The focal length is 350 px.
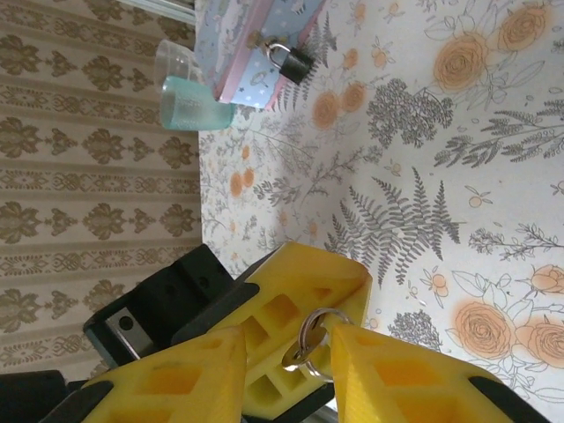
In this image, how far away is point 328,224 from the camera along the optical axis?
370 millimetres

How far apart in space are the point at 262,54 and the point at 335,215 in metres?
0.202

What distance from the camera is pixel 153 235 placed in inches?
26.88

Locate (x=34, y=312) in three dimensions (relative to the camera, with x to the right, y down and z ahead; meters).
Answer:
(-0.412, 0.167, 0.561)

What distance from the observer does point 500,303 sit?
9.10 inches

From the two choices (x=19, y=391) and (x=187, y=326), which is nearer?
(x=187, y=326)

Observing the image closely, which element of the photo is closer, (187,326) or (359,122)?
(187,326)

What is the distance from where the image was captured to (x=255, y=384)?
0.120m

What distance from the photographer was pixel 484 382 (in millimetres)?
62

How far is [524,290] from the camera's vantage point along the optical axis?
0.720 ft

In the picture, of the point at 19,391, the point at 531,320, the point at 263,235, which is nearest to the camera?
the point at 19,391

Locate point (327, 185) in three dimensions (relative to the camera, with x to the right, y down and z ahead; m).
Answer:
(0.046, -0.028, 0.371)

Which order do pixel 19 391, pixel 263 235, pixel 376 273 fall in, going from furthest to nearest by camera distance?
pixel 263 235
pixel 376 273
pixel 19 391

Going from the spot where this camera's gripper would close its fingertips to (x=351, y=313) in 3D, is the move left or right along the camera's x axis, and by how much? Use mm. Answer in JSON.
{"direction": "right", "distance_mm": 21}

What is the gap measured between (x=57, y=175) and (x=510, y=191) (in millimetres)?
663

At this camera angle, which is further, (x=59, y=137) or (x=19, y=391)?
(x=59, y=137)

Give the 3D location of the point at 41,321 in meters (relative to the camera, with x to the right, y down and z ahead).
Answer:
(-0.403, 0.183, 0.565)

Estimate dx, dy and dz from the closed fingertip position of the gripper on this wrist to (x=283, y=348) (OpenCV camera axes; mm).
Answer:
(-2, 11, 23)

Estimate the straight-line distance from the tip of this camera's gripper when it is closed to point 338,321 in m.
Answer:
0.026

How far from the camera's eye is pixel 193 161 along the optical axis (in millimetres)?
744

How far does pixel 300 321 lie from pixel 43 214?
2.046 ft

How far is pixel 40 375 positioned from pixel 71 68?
0.634 m

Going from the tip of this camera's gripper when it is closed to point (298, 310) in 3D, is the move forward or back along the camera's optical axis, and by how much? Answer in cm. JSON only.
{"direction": "forward", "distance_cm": 2.4}

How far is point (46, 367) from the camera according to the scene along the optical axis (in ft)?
1.847

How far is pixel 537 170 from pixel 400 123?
112 millimetres

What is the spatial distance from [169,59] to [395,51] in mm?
390

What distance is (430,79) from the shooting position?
27.2 centimetres
